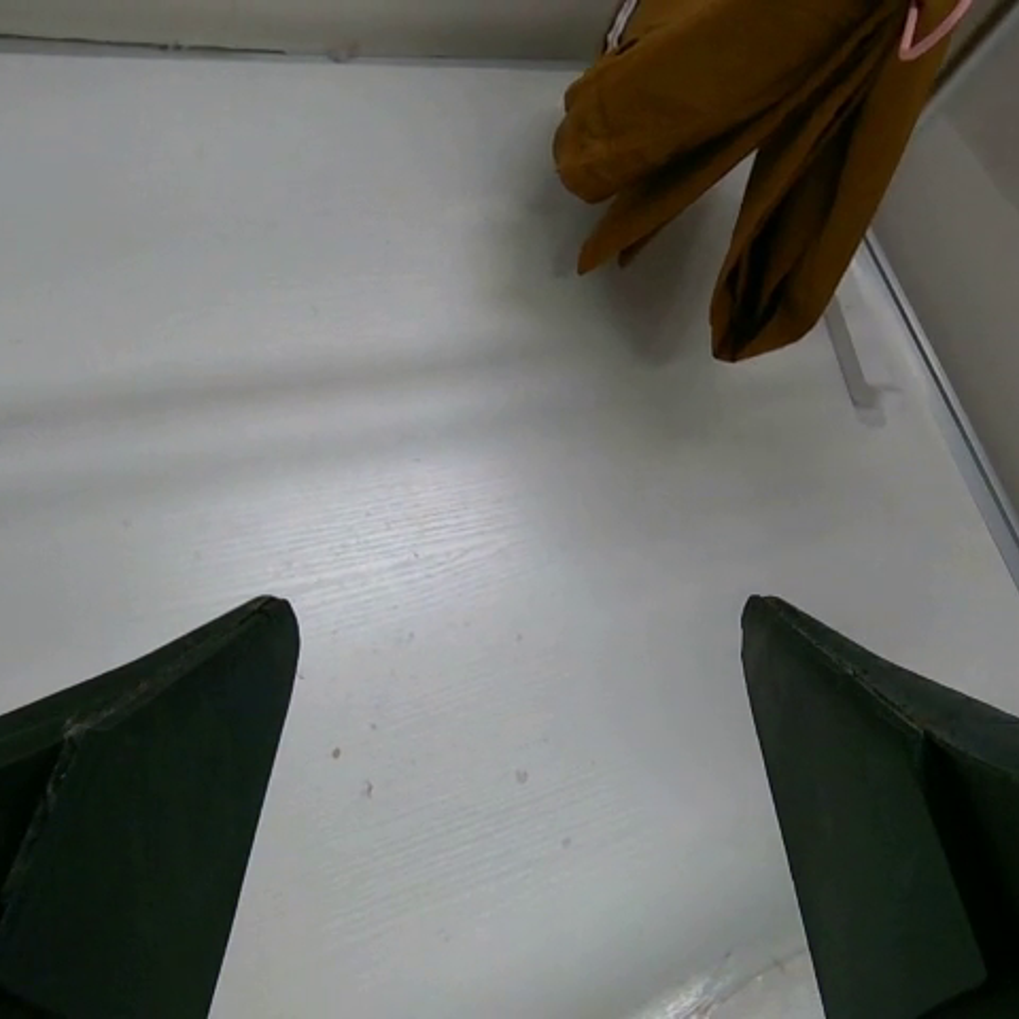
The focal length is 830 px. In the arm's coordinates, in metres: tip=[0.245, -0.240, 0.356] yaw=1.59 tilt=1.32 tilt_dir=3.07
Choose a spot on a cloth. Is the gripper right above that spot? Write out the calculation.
Cloth: pixel (801, 83)
Going straight down, the gripper lands at: (311, 796)
Offset right in the image ≈ 0.185 m
Offset up in the image ≈ 0.340 m
Image right, in the arm's axes = (cos(yaw), sin(yaw)) = (cos(1.59), sin(1.59)) = (-0.019, 1.000)
Image up, in the arm's axes = (-sin(yaw), cos(yaw)) = (-1.000, -0.019)
Move = offset right · image right + offset up · image up = 0.185 · (-0.019, 1.000) + 0.340 · (-1.000, -0.019) = (-0.344, 0.179) m
New position = tip + move = (0.245, -0.240) + (-0.344, 0.179) = (-0.099, -0.061) m
Distance to move = √((-0.344)² + 0.179²) = 0.388 m
Lined up (within 0.02 m)? 0.388 ≥ 0.02, so no
